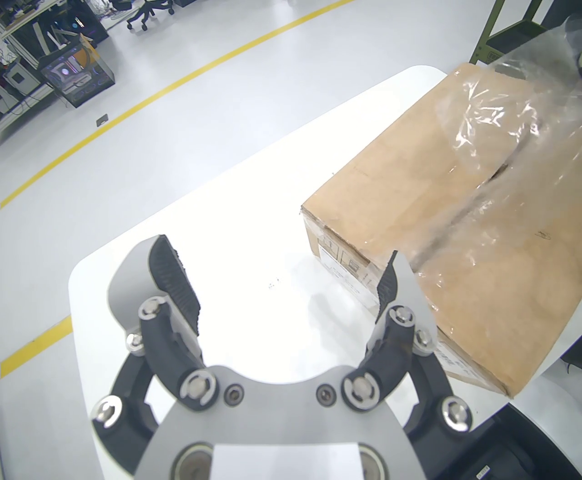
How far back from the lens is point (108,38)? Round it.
The camera is 250 cm from point (108,38).
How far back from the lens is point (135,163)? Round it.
The camera is 146 cm from point (135,163).
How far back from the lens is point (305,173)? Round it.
The camera is 44 cm from point (305,173).
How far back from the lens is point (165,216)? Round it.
The camera is 47 cm from point (165,216).
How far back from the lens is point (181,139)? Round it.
The camera is 147 cm from point (181,139).
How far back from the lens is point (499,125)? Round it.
The camera is 22 cm from point (499,125).
